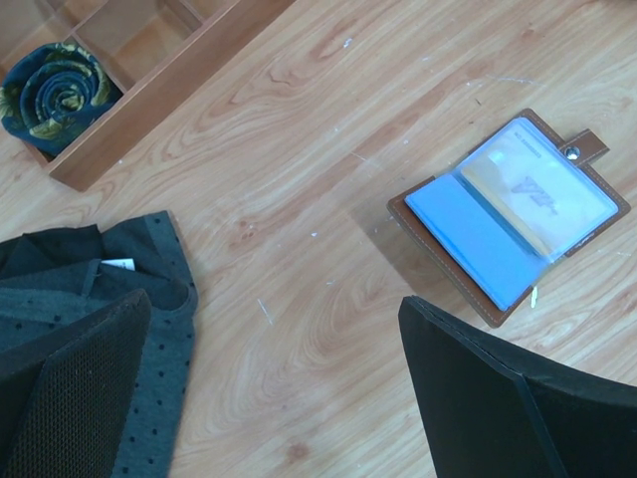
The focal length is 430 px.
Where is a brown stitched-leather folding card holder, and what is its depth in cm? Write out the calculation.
Location: (510, 211)
Edge pixels: (472, 150), (566, 256)
Size in the image = √((566 - 472)² + (256 - 150)²) = 142 px
True size ≈ 9.8 cm
Distance from the camera = focal length · true size / size in the image = 430 · 9.8 / 142 = 29.7 cm
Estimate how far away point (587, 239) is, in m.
0.300
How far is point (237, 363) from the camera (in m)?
0.330
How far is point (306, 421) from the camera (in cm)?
31.4
